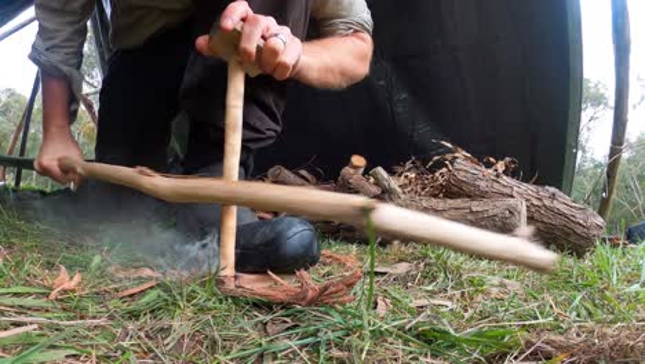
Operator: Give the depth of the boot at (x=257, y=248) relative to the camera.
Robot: Around 128.9 cm.
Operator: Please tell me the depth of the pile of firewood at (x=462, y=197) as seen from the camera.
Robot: I'd say 190.9 cm.
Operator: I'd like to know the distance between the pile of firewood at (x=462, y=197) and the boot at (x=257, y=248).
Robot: About 73.9 cm, straight-line.
